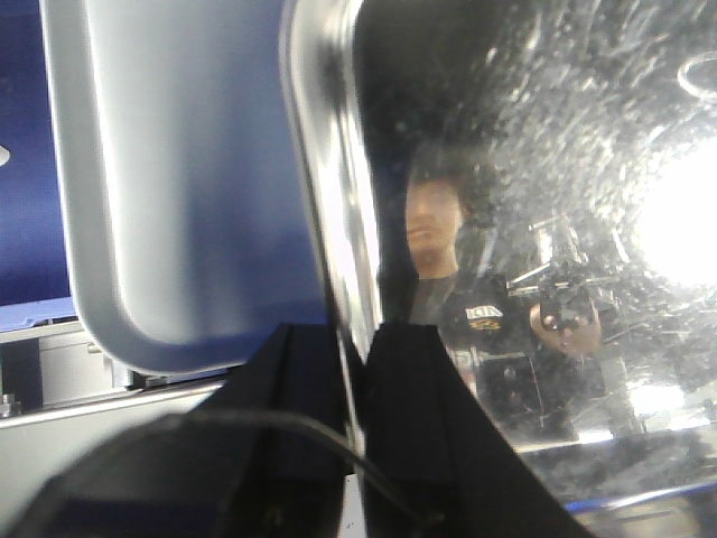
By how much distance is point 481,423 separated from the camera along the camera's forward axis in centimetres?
8.0

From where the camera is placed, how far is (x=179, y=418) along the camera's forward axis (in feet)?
0.233

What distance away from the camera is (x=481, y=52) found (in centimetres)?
14.2

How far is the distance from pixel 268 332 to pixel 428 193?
0.300ft

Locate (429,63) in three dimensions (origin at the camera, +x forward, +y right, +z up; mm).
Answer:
(141, 21, 46)

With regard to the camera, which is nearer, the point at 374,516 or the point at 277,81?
the point at 374,516

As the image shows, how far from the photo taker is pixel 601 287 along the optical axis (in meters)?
0.158

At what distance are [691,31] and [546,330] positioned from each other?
0.287ft

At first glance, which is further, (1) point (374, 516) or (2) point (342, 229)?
(2) point (342, 229)

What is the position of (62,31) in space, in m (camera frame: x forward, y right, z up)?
(0.193, -0.099, 0.074)

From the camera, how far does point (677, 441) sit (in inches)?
6.72

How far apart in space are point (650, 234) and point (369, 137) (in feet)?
0.275

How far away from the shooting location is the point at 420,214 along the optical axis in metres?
0.148

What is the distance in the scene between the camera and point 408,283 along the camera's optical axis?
0.150 meters

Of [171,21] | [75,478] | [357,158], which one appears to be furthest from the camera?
[171,21]

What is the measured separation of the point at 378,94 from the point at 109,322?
0.426ft

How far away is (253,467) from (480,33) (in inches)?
4.69

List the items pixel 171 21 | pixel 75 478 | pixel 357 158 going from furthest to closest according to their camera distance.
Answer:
pixel 171 21 → pixel 357 158 → pixel 75 478

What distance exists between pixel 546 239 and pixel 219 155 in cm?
11.9

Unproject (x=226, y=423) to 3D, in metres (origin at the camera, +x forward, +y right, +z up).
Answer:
(0.073, -0.016, -0.024)

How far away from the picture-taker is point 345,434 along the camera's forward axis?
0.271 ft

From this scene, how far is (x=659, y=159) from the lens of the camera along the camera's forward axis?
0.493ft

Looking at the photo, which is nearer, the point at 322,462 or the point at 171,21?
the point at 322,462
